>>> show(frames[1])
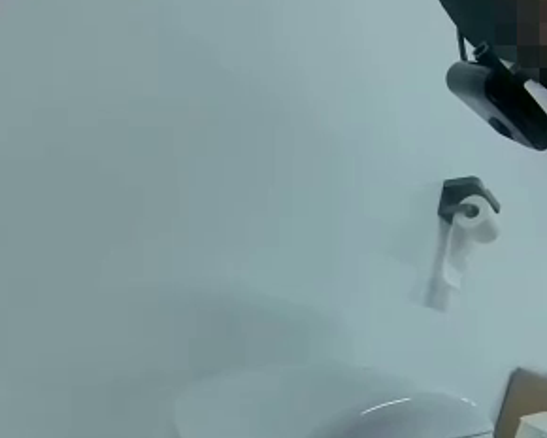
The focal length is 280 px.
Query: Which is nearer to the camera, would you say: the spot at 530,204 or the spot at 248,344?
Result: Of the spot at 530,204 and the spot at 248,344, the camera is closer to the spot at 248,344.
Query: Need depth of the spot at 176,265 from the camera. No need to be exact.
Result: Seen from the camera, the spot at 176,265 lies at a depth of 0.39 m.
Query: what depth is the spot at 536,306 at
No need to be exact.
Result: The distance between the lens and the spot at 536,306 is 1.00 m.
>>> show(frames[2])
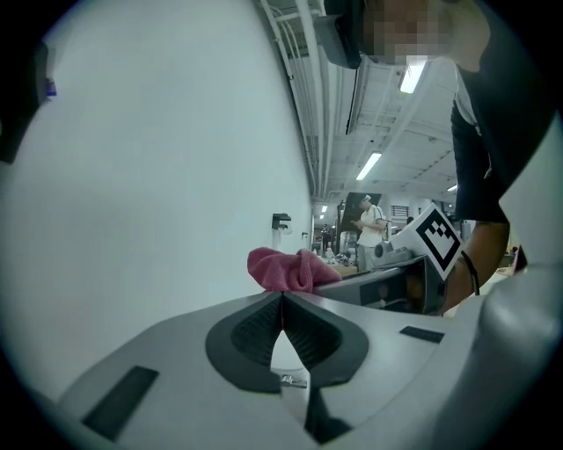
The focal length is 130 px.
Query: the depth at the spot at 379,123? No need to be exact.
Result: Looking through the camera, the spot at 379,123 is about 1.53 m away.
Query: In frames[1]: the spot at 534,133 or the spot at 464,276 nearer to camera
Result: Looking at the spot at 534,133 and the spot at 464,276, the camera sits closer to the spot at 534,133.
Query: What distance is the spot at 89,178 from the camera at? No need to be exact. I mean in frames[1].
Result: By my estimate, the spot at 89,178 is 0.36 m from the camera.
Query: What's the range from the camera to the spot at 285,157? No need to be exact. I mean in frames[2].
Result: From the lens, the spot at 285,157 is about 1.10 m away.
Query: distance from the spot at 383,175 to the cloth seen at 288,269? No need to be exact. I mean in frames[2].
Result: distance from the spot at 383,175 to the cloth seen at 288,269 is roughly 4.07 m
